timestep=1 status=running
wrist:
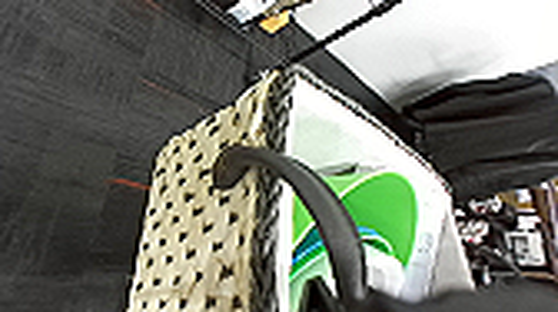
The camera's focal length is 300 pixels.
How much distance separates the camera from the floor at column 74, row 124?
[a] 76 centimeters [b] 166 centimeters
[a]
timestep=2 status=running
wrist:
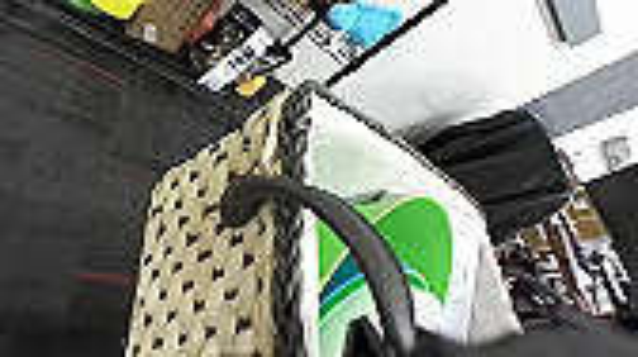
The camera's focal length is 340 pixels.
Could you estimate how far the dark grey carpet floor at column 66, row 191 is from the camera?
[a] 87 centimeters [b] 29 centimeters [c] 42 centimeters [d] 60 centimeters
[a]
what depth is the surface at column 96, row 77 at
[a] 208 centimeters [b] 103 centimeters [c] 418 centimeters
[b]
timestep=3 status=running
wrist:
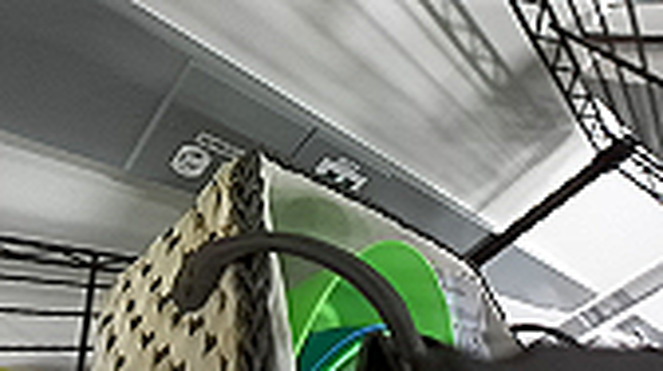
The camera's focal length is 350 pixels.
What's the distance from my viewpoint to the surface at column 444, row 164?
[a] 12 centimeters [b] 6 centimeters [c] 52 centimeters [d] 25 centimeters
[c]
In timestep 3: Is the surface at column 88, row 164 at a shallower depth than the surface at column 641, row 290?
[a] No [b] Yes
[b]
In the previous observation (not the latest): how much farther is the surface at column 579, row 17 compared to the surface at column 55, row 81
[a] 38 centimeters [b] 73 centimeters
[a]
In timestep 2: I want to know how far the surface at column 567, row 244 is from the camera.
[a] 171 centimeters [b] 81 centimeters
[a]
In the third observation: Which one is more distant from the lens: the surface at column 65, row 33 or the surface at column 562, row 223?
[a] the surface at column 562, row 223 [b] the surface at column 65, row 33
[a]
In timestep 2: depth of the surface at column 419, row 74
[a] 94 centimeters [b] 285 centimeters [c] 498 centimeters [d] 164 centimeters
[d]
